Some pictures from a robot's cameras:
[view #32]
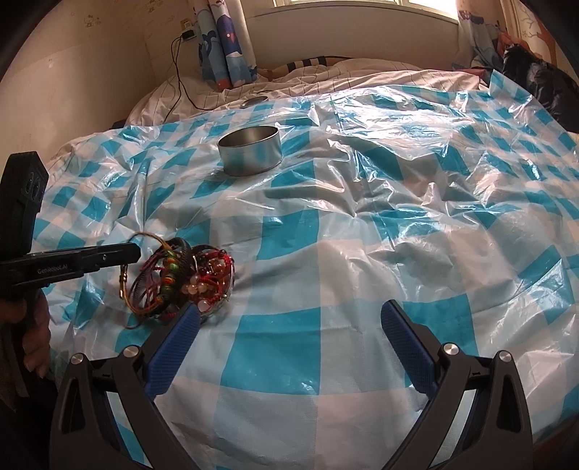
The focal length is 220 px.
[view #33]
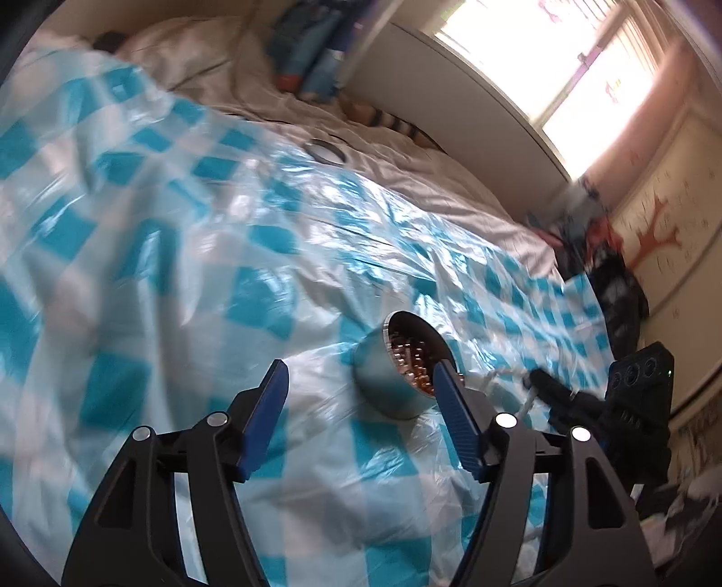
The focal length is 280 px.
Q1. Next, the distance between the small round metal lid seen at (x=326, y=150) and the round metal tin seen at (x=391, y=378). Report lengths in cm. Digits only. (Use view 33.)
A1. 52.0

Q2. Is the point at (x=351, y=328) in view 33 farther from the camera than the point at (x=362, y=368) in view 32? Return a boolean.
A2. True

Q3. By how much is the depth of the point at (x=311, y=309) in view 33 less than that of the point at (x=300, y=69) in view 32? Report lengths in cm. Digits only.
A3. 51.7

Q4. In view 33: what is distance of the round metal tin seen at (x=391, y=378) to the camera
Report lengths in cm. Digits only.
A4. 22.0

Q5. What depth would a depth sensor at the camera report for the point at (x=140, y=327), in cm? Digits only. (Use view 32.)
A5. 14.5

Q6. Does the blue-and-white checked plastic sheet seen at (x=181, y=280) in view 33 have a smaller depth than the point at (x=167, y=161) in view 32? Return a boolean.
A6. True

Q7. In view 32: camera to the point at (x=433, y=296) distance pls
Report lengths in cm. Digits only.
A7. 12.9

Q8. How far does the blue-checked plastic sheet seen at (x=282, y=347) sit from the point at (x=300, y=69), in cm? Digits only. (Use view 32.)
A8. 104.4

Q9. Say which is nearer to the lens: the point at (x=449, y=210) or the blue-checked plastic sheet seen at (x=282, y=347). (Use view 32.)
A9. blue-checked plastic sheet seen at (x=282, y=347)

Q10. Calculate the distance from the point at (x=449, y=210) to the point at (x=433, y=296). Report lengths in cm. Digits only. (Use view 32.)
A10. 11.7

